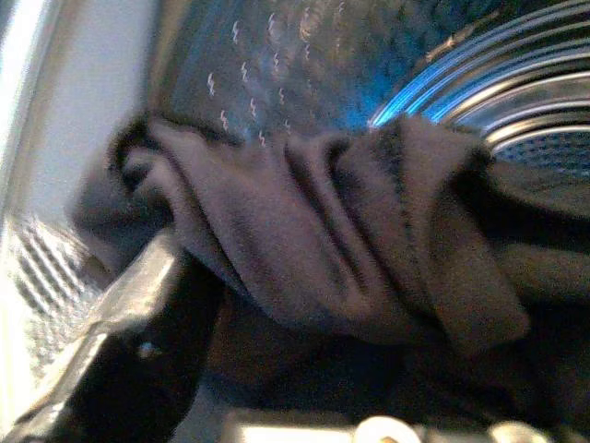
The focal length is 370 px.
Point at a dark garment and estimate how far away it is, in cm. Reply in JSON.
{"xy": [388, 235], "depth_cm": 6.3}
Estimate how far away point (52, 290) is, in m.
0.216
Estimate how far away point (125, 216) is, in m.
0.084
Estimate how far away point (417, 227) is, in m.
0.060
